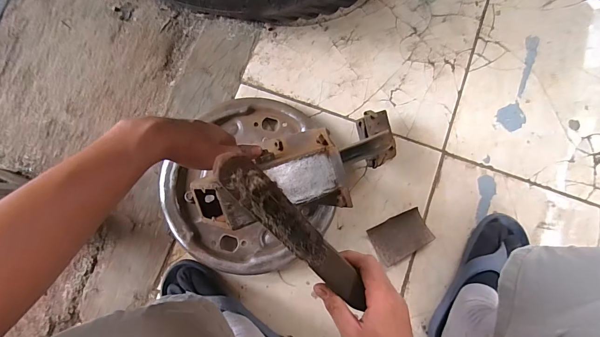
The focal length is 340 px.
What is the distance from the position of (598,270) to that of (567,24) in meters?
0.535

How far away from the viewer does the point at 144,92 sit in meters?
0.653

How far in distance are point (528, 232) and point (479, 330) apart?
9.28 inches

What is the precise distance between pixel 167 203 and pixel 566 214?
0.709m

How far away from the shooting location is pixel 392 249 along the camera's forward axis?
599 mm

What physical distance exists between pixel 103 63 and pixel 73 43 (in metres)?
0.075

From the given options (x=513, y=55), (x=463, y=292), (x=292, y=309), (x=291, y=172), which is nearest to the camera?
(x=291, y=172)

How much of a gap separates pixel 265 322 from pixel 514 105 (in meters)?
0.606

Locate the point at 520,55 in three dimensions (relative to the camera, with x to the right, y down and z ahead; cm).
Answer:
(42.4, -21.7, 64.9)

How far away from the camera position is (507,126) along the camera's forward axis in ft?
2.056

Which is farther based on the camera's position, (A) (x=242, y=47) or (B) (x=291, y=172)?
(A) (x=242, y=47)

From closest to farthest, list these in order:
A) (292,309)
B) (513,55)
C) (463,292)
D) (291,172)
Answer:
(291,172)
(463,292)
(292,309)
(513,55)

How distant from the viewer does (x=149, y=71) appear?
0.657m

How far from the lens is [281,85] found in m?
0.648

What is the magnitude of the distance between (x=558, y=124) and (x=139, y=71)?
80.4 cm

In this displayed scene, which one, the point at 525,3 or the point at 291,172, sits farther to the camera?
the point at 525,3

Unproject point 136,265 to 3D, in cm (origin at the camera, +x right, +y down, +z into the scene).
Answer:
(-29.2, 17.4, 60.3)

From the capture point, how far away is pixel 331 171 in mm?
399

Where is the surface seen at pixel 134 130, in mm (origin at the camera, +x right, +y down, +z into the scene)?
(-148, -34, 302)

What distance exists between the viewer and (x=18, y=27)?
667 mm

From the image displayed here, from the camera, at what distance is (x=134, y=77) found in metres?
0.655

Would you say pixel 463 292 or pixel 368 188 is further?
pixel 368 188

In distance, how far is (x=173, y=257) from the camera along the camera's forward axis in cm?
60.3
